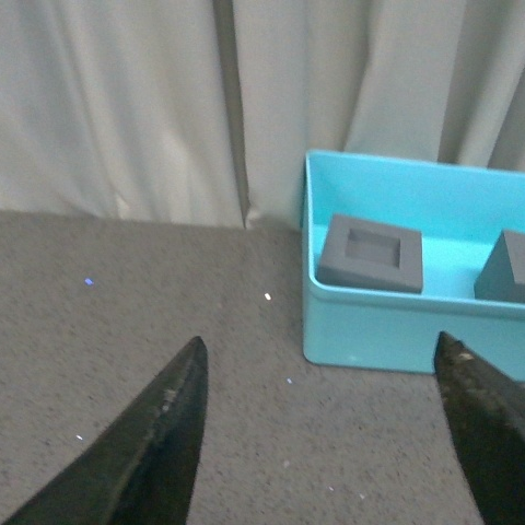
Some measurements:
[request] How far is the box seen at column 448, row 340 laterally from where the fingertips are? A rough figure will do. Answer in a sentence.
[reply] To line the gripper up with the box seen at column 448, row 340, it needs to move 0.03 m right.
